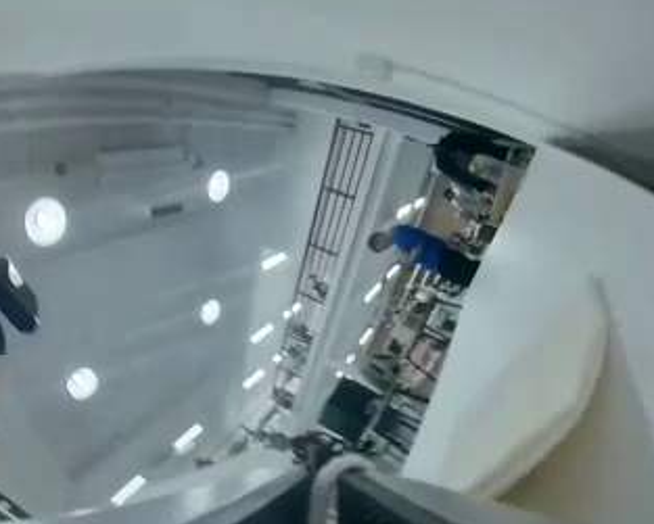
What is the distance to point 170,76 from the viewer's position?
12.580 ft

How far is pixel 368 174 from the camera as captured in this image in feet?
20.770

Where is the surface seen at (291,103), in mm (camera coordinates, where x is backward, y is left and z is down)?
(-5731, 663, -3013)

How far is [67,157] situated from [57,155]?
0.177m

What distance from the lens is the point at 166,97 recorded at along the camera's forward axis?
4174 mm

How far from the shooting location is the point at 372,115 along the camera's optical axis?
502.1 cm

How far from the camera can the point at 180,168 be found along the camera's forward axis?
5705mm

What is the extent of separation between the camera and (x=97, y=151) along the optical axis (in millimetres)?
4361

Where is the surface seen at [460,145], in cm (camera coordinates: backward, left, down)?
(-339.6, -150.8, -136.5)

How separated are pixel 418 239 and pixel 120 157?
15.045 feet

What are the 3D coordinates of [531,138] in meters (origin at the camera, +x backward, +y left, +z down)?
(-0.861, -0.627, -0.399)

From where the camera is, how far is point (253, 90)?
5395mm

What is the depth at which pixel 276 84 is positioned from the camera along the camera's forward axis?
558.2cm

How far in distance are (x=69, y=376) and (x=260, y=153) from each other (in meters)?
6.670

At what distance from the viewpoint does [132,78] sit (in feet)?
11.166
